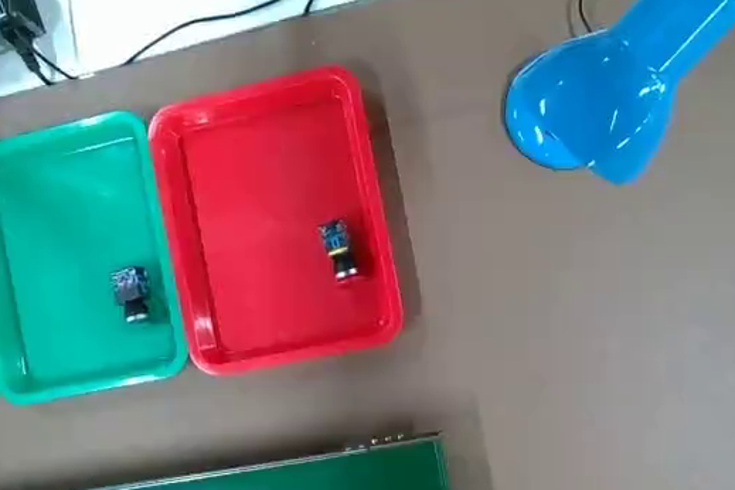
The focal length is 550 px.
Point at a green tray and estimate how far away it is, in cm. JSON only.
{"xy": [61, 211], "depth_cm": 70.6}
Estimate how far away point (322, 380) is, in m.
0.68
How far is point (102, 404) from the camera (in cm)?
71.1
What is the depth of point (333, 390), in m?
0.68
